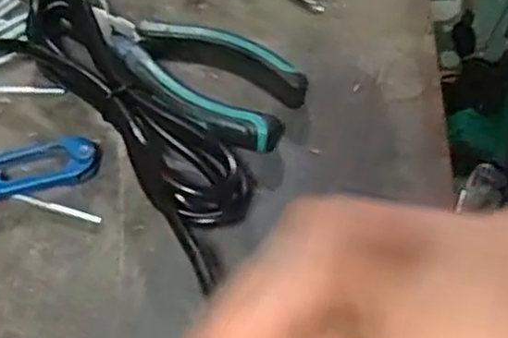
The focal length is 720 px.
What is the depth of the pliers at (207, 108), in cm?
34.0
